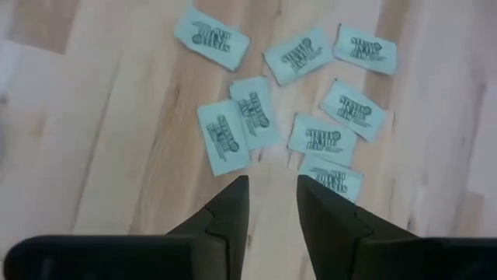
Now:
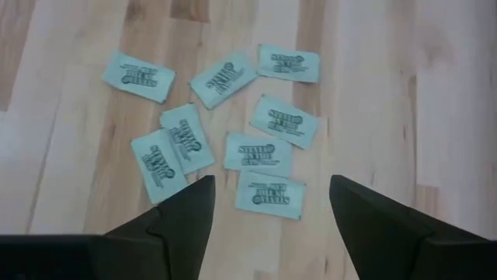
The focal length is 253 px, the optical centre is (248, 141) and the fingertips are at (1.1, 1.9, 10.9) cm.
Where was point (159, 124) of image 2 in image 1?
[228, 93]
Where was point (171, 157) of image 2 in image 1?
[237, 130]
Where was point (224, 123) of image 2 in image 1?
[294, 102]
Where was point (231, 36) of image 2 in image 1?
[312, 9]
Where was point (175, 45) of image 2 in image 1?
[252, 9]
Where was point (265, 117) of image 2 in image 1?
[335, 103]
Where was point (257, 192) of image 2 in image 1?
[317, 177]
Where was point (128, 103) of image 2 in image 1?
[197, 66]
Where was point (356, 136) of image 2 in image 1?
[418, 136]
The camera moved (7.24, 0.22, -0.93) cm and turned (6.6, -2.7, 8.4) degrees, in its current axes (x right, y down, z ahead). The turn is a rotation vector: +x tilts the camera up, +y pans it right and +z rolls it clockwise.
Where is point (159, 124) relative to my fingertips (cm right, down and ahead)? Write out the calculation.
Match in image 1: (228, 93)
Lens distortion: small
Corrected for the turn = (228, 93) rotated by (-6.6, 2.7, -8.4) degrees = (236, 125)
Disparity in x = 236 - 159 = 77 px
Pixels from centre = 236 - 248 = -12 px
Depth = (focal length * move right - pixels from centre * move ahead) / disparity = (253 * 7.24 - (-12) * (-0.93)) / 77 = (1831.72 - 11.16) / 77 = 1820.56 / 77 = 23.6 cm
Right of the camera = (x - centre x) * depth / focal length = (159 - 248) * 23.6 / 253 = -8.3 cm
Down from the camera = (y - centre y) * depth / focal length = (124 - 141) * 23.6 / 253 = -1.6 cm
Offset = (right, down, depth) - fingertips = (-8.3, -1.6, 23.6) - (1.1, 1.9, 10.9) = (-9.4, -3.5, 12.7) cm
Between the fingers? no
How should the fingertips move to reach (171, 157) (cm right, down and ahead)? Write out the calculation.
Match in image 1: (237, 130)
Lens distortion: small
Corrected for the turn = (237, 130) rotated by (-6.6, 2.7, -8.4) degrees = (250, 160)
Disparity in x = 250 - 171 = 79 px
Pixels from centre = 250 - 248 = 2 px
Depth = (focal length * move right - pixels from centre * move ahead) / disparity = (253 * 7.24 - 2 * (-0.93)) / 79 = (1831.72 - (-1.86)) / 79 = 1833.58 / 79 = 23.2 cm
Right of the camera = (x - centre x) * depth / focal length = (171 - 248) * 23.2 / 253 = -7.1 cm
Down from the camera = (y - centre y) * depth / focal length = (157 - 141) * 23.2 / 253 = 1.5 cm
Offset = (right, down, depth) - fingertips = (-7.1, 1.5, 23.2) - (1.1, 1.9, 10.9) = (-8.2, -0.4, 12.3) cm
Between the fingers? no
